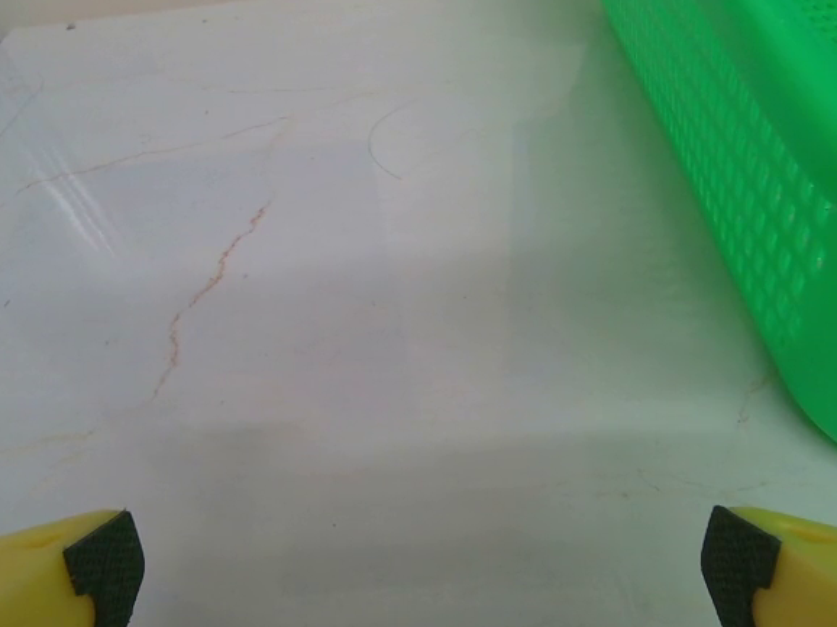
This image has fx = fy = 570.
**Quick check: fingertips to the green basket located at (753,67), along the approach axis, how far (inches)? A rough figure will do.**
About 2 in.

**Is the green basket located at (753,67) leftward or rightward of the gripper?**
Confirmed: right.

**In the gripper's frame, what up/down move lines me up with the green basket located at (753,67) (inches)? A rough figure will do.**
Shift 3 in up.

